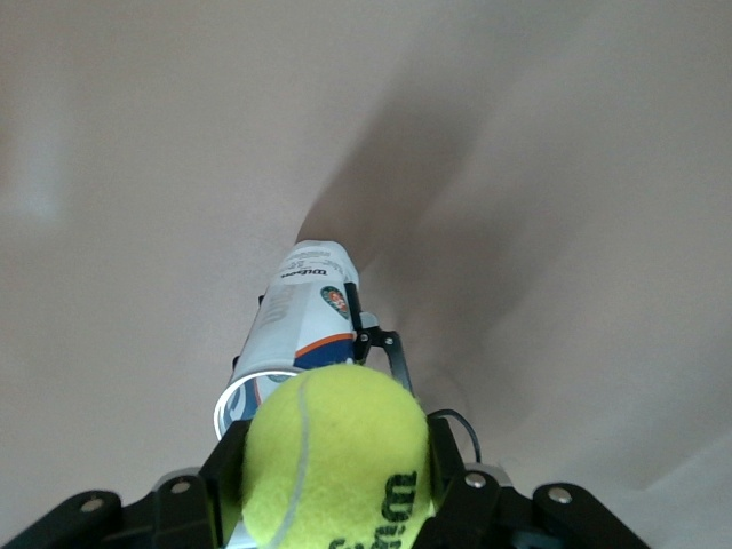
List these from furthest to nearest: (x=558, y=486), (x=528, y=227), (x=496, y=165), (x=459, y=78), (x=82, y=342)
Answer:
(x=82, y=342) → (x=528, y=227) → (x=496, y=165) → (x=459, y=78) → (x=558, y=486)

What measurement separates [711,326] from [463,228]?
0.27m

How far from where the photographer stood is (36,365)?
53.6 centimetres

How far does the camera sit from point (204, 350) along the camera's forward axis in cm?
50.2

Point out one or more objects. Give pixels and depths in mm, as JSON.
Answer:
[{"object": "ball", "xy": [337, 458], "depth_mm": 117}]

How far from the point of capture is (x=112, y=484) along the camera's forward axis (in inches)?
25.72

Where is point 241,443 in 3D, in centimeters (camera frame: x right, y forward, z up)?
(-4.0, 13.9, -5.3)

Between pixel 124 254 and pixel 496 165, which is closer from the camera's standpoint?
pixel 496 165

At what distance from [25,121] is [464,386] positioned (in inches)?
19.52

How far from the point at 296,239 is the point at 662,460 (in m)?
0.51

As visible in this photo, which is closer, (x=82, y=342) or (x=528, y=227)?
(x=528, y=227)

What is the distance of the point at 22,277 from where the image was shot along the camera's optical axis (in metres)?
0.47

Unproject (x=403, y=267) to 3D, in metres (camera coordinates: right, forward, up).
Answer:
(0.033, 0.426, 0.009)

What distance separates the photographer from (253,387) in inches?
11.04

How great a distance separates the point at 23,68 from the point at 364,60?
0.927ft

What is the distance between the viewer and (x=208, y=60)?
1.140 ft

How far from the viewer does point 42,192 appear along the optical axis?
1.374 ft

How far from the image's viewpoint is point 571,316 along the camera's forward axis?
440 mm
